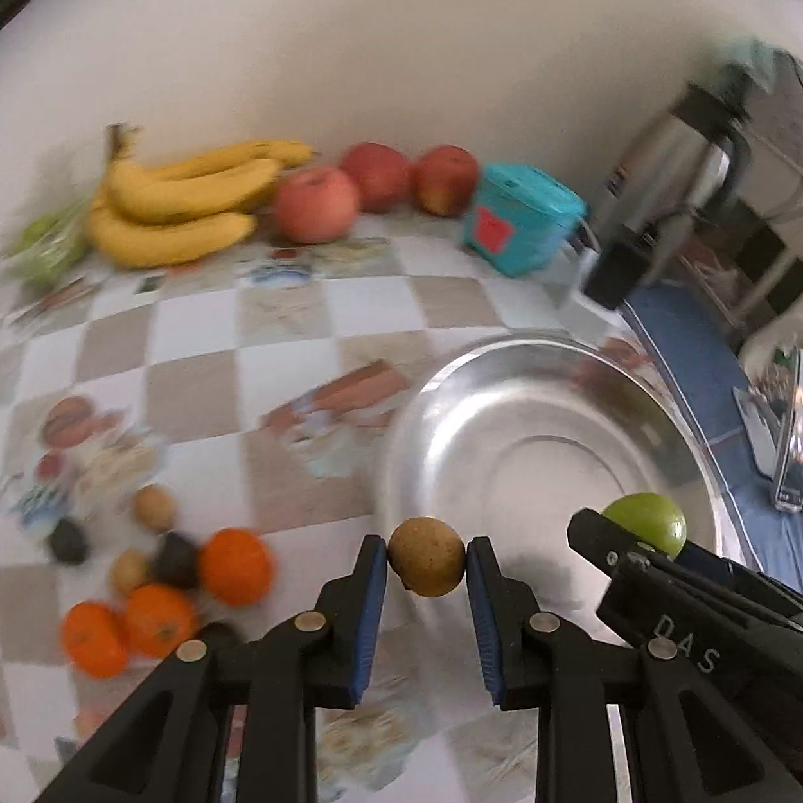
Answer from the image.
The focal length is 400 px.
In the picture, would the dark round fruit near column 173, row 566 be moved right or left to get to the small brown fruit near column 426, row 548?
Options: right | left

right

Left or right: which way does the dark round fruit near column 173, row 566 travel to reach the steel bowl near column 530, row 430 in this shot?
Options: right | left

right

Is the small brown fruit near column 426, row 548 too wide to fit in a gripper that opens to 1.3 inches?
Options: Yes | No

No

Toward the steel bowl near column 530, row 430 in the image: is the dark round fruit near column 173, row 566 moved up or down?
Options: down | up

up

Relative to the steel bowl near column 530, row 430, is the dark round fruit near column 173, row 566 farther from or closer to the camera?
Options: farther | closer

closer

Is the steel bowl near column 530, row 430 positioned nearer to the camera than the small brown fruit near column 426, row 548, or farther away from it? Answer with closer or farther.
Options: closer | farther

farther

